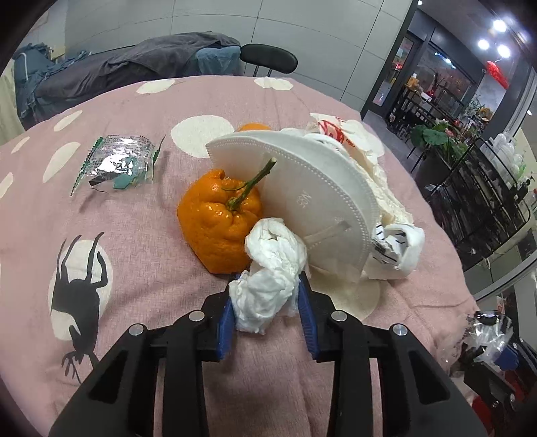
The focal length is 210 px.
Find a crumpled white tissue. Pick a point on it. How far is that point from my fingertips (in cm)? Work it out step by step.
Where the fingertips would meet: at (269, 279), depth ≈ 13.1 cm
Crumpled white tissue: at (272, 269), depth ≈ 9.6 cm
Forward = object depth − fingertip depth = 9.6 − 13.1 = -3.5 cm
Right of the fingertips ≈ 0.2 cm
Down from the fingertips ≈ -1.4 cm
Total distance = √(forward² + right² + down²) = √((-3.5)² + 0.2² + (-1.4)²) = 3.8 cm
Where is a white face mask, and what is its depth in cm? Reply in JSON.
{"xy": [309, 202], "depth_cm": 10.4}
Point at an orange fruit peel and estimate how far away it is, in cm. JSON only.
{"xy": [220, 219], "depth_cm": 11.3}
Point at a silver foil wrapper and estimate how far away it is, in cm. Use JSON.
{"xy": [117, 165], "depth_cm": 12.2}
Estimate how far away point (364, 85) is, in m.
0.864
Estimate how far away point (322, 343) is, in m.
0.066
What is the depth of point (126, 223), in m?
0.120
